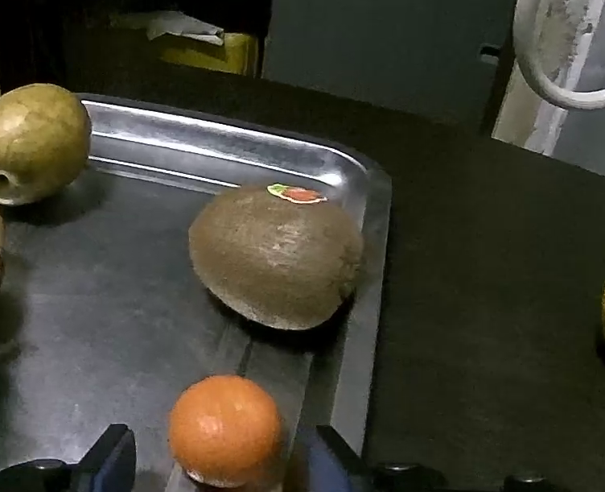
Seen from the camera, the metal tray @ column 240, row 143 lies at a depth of 31.5 cm.
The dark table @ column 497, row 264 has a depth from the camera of 28.7 cm.
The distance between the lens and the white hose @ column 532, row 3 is 44.6 cm.
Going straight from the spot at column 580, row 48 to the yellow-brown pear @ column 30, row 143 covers 56.5 cm.
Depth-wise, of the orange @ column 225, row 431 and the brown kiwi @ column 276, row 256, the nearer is the orange.
